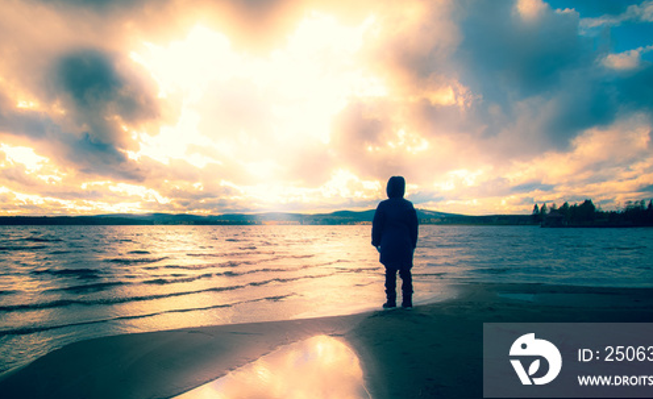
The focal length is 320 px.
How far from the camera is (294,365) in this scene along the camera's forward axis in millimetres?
4758

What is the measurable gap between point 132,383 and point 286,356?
225 cm

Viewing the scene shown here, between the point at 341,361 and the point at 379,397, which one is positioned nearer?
the point at 379,397

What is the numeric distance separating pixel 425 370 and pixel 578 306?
6.57 meters

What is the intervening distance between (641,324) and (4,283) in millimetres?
18473

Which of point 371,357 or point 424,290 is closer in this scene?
point 371,357

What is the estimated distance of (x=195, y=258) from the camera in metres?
21.7

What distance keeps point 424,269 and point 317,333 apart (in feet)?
44.5

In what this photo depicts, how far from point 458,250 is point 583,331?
91.3ft

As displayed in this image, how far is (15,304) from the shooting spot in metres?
7.81

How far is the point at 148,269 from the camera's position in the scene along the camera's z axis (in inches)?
626

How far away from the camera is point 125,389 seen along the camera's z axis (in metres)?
3.77

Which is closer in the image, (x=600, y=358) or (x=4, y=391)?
(x=4, y=391)

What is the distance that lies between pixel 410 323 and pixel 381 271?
1052 centimetres

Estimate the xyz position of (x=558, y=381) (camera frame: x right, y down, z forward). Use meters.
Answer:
(2.74, 2.25, 4.53)

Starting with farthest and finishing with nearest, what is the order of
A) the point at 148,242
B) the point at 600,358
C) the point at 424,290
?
the point at 148,242 > the point at 424,290 > the point at 600,358

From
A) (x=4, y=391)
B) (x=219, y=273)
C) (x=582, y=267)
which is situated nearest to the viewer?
(x=4, y=391)

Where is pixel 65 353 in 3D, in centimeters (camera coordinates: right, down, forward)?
(-447, 265, 480)

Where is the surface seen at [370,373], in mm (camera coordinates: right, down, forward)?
(512, 2362, 4527)

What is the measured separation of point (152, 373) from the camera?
14.1ft

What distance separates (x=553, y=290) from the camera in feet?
38.7

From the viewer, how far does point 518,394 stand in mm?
4091

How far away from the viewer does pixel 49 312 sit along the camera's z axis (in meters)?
7.42
